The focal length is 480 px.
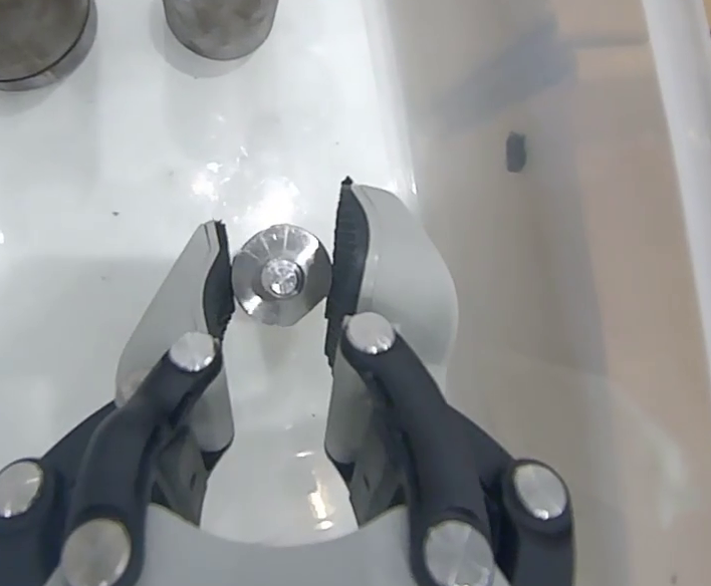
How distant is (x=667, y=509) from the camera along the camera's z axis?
0.103 metres

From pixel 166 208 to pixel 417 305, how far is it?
3.81 inches

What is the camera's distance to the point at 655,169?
0.287 ft

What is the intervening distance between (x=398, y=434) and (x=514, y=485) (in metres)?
0.018

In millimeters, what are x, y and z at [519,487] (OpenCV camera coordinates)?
(24, 28, 77)

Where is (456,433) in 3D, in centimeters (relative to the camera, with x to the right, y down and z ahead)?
(1.5, 2.1, 7.9)

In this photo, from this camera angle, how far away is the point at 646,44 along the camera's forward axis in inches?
3.22

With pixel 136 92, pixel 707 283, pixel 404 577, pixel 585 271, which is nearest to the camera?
pixel 404 577

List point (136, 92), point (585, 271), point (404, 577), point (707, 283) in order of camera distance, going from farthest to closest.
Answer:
point (136, 92) → point (585, 271) → point (707, 283) → point (404, 577)

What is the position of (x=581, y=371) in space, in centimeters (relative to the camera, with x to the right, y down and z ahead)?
(5.1, 1.8, 11.7)

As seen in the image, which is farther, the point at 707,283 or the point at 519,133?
the point at 519,133

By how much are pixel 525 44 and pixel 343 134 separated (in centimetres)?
7.4

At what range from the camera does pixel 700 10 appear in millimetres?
80

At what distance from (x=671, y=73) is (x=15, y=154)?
176 mm

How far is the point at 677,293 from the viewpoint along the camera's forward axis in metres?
0.090

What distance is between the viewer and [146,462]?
7.1 cm

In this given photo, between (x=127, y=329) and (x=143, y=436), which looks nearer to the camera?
(x=143, y=436)

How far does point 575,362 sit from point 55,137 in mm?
165

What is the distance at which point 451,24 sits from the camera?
0.440 ft

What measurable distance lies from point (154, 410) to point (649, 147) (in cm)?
9.7

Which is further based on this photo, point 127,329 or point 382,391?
point 127,329

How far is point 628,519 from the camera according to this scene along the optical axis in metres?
0.114

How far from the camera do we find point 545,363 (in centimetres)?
12.9
